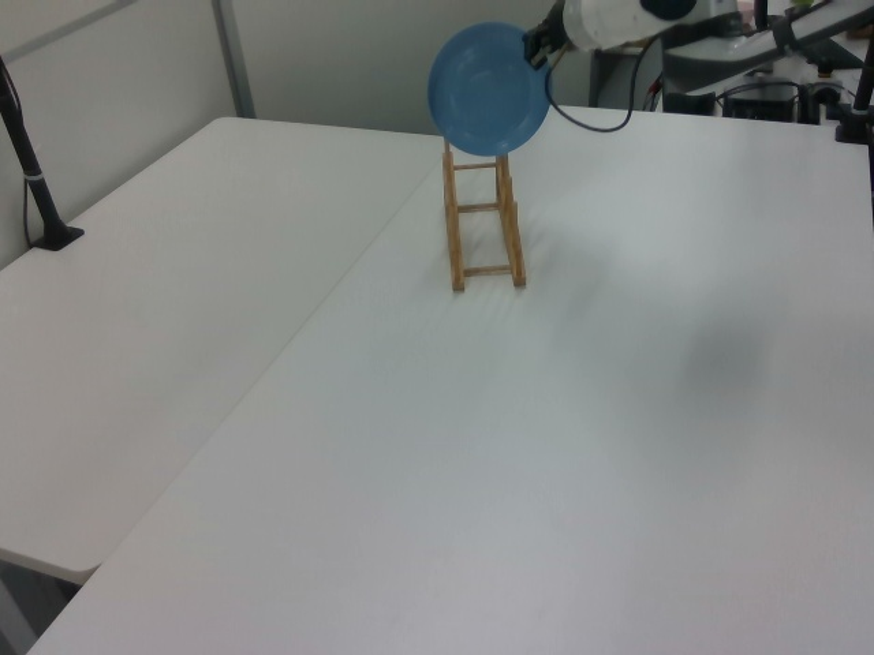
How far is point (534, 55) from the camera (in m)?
1.187
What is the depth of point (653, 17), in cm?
95.4
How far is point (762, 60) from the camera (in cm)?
99.6
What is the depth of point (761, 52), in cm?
99.1
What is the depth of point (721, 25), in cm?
101.1
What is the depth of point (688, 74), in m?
1.039
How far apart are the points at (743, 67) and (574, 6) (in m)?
0.226
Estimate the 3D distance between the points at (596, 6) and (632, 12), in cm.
7.5
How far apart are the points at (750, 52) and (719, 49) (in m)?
0.037
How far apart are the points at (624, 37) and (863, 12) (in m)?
0.260
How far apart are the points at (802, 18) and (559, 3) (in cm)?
32.1
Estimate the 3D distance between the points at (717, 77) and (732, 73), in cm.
1.8
